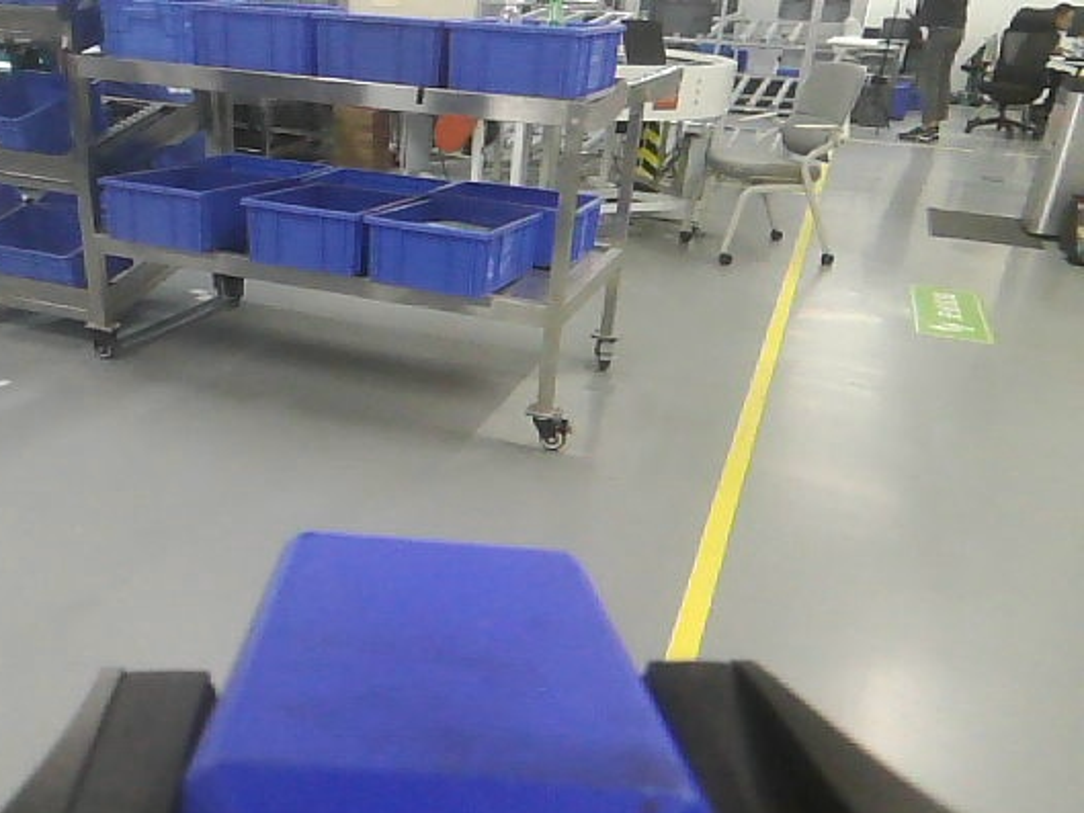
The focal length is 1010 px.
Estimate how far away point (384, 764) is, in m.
0.08
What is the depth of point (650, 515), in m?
2.33
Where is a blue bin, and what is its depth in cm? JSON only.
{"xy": [439, 787], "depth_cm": 7.8}
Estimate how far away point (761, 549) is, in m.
2.21
